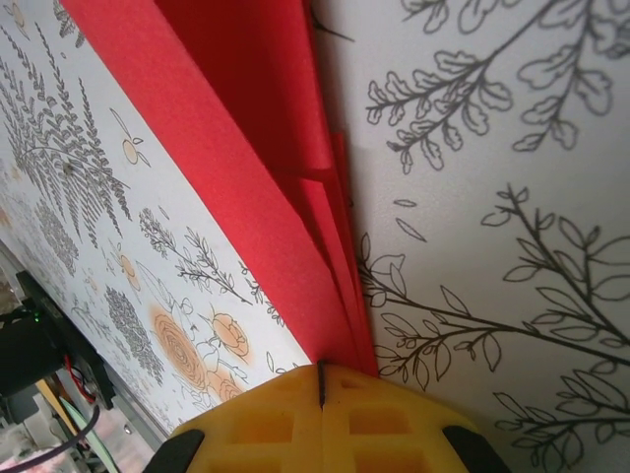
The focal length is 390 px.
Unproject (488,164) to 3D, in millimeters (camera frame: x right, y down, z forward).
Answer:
(22, -9, 49)

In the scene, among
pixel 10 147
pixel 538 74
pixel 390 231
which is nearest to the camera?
pixel 538 74

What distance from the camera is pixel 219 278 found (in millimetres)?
113

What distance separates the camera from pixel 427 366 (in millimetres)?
71

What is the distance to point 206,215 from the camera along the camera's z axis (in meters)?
0.103

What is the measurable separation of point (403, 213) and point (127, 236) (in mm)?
127

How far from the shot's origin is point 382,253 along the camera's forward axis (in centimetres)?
6.7

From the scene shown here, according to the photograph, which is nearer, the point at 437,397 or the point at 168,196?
the point at 437,397

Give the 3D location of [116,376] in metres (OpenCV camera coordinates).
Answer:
(-0.163, 0.114, 0.308)

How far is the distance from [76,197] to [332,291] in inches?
6.30

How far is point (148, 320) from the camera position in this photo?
0.180 m

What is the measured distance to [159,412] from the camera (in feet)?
0.814

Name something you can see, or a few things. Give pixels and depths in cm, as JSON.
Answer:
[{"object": "stacked red layers", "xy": [246, 128], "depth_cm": 6.5}]

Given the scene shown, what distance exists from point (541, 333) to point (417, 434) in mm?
25

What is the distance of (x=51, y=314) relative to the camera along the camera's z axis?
14.45 inches

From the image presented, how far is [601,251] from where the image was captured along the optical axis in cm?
4.4

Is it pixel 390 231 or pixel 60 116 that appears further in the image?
pixel 60 116

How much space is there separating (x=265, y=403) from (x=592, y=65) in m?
0.069
